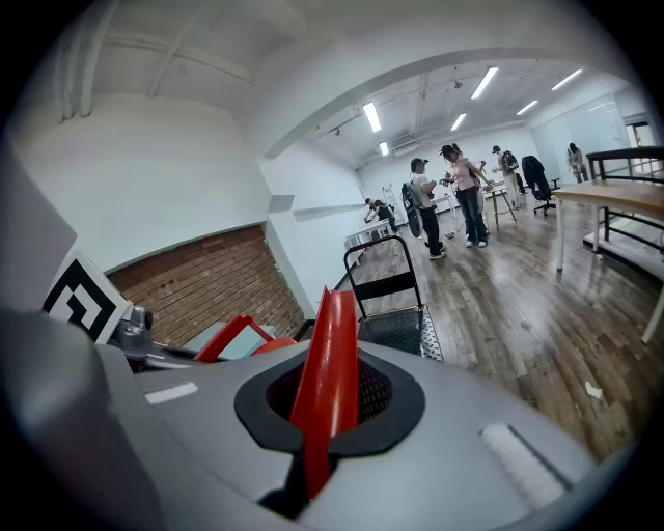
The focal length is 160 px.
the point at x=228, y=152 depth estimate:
121.5 centimeters
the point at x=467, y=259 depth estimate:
172.2 centimeters
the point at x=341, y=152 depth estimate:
428.0 centimeters
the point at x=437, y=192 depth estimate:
463.1 centimeters
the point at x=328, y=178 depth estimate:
338.2 centimeters
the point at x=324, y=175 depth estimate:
322.7 centimeters
